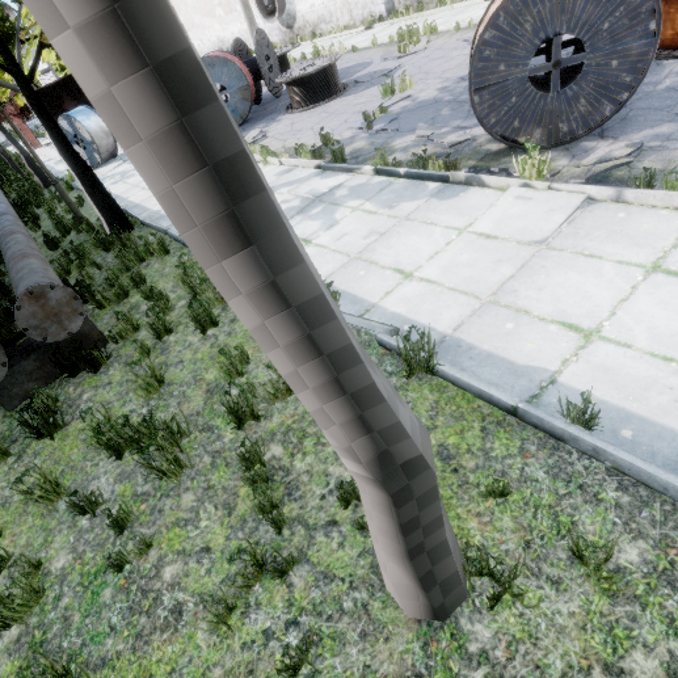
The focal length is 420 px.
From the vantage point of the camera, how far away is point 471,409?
3481 millimetres

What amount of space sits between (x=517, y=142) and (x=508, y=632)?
617cm

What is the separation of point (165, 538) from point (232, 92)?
1363cm

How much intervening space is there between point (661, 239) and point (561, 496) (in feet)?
9.77

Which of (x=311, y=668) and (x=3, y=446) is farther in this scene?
(x=3, y=446)

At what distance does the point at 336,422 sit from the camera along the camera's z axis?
150 cm

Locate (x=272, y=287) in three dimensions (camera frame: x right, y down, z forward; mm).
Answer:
(-175, -130, 1067)

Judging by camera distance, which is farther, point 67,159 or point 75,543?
point 67,159

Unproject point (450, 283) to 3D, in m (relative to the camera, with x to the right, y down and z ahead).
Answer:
(1.20, -0.60, 4.73)

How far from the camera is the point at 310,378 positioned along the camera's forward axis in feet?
4.34

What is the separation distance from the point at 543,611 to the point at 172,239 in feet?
26.7

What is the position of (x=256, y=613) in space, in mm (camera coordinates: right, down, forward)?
(-564, 1849, 2753)

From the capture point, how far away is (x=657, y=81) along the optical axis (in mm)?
6865

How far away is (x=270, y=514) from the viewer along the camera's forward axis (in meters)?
3.06

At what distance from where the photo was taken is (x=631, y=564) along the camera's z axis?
8.09 feet

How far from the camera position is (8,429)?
509 cm

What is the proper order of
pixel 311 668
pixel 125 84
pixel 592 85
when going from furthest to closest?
pixel 592 85
pixel 311 668
pixel 125 84

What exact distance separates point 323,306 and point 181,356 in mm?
4498

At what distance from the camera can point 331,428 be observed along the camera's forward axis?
4.94 ft

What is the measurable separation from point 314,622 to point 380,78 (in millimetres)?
13718

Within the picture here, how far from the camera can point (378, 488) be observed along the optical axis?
5.84 feet

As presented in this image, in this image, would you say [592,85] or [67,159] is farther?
[67,159]

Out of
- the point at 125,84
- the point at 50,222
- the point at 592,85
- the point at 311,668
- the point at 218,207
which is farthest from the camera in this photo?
the point at 50,222
